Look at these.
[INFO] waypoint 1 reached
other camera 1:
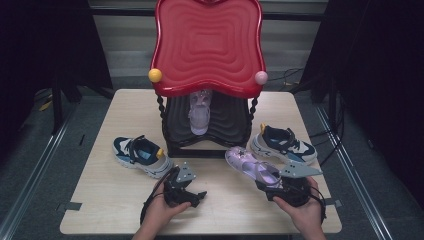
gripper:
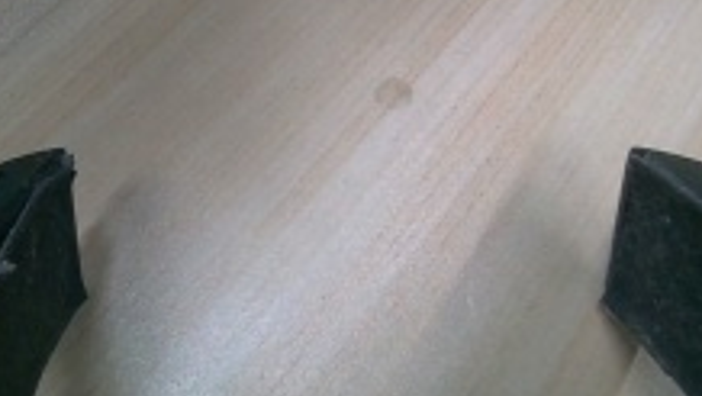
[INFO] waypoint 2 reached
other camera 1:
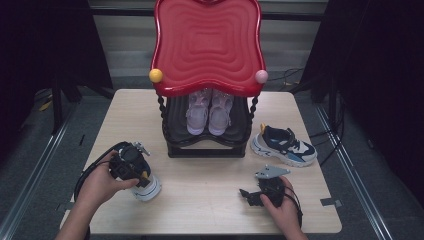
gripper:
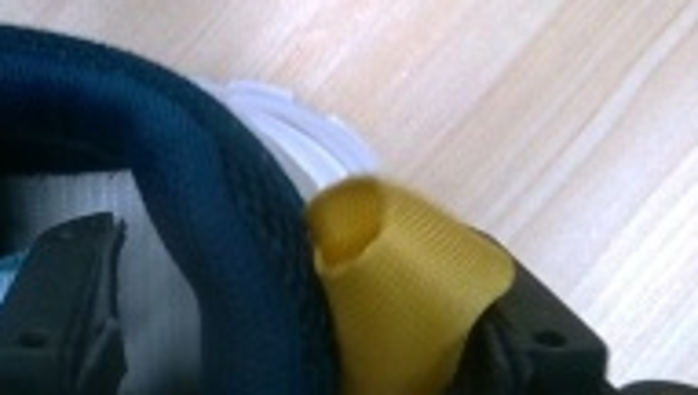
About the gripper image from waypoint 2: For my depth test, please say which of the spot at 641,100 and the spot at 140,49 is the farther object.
spot at 641,100
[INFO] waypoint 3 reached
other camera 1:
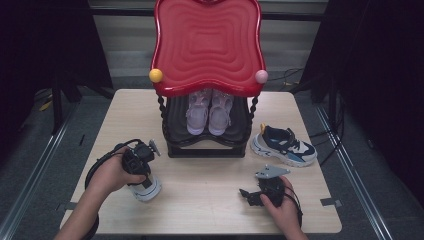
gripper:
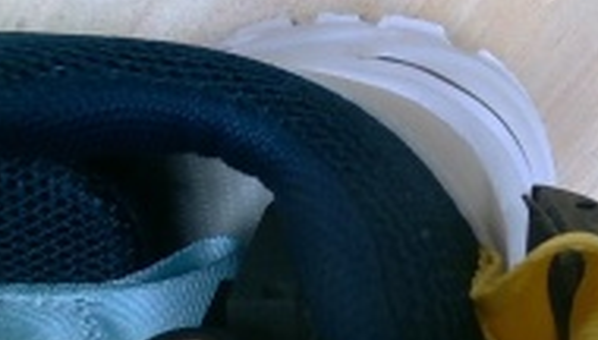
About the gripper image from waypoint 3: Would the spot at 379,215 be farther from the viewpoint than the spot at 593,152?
no
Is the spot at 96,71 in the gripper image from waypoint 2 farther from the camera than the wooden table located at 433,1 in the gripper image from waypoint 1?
no
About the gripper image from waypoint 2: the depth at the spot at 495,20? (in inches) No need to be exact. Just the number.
8
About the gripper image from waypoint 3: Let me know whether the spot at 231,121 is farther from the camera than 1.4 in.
yes
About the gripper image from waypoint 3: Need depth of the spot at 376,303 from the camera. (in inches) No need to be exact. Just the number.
3
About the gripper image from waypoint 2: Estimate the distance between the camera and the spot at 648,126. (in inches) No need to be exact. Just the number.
8
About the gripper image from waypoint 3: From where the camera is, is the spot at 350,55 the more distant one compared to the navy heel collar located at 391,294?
yes
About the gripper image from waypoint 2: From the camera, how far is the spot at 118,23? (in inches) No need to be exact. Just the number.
7
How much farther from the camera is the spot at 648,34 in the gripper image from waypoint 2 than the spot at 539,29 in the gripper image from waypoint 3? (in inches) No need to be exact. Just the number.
2
